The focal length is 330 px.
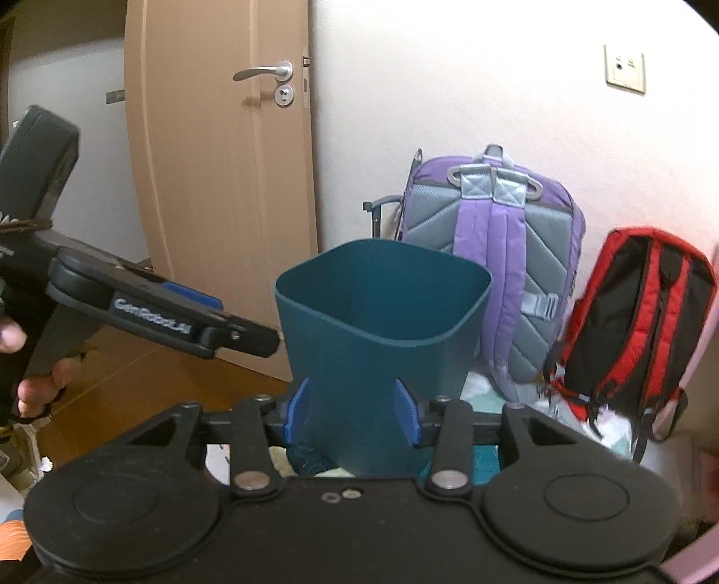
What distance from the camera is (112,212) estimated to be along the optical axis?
1.840 m

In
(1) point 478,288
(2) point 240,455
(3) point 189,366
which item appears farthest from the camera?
(3) point 189,366

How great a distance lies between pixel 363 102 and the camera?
0.692 metres

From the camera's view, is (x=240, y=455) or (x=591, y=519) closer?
(x=591, y=519)

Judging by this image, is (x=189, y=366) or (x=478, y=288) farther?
(x=189, y=366)

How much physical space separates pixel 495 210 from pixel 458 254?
0.304 feet

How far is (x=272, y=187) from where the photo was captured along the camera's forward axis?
823 mm

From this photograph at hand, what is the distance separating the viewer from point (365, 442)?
1.293ft

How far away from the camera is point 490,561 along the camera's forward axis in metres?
0.036

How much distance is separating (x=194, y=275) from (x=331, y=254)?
0.857m

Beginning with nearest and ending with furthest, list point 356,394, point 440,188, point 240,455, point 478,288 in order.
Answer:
1. point 240,455
2. point 356,394
3. point 478,288
4. point 440,188

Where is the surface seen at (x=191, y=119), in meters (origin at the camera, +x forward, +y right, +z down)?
(0.805, -0.489, -0.564)

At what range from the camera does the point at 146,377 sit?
1.188 metres

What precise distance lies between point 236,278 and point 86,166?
1.719m

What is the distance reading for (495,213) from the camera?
0.456 m

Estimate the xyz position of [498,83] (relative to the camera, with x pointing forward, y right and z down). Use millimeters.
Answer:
(505, 283, -439)

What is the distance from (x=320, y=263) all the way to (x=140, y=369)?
122.4cm

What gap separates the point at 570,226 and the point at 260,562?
0.533 metres

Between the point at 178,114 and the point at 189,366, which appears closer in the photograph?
the point at 178,114

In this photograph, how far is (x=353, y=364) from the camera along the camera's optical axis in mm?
324

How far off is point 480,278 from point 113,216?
2432 millimetres

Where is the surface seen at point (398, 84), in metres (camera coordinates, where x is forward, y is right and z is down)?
(0.624, 0.099, -0.495)

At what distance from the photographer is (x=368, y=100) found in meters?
0.683
